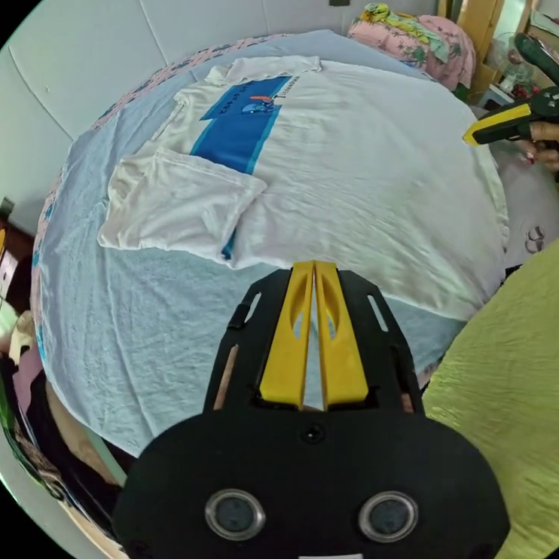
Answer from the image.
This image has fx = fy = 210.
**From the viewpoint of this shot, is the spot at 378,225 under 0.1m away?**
no

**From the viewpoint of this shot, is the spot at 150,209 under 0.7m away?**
yes

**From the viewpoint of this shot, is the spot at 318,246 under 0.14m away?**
no

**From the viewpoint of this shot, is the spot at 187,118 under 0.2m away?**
no

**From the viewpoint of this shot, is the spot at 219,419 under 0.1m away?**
yes

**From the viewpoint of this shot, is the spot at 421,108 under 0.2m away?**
no

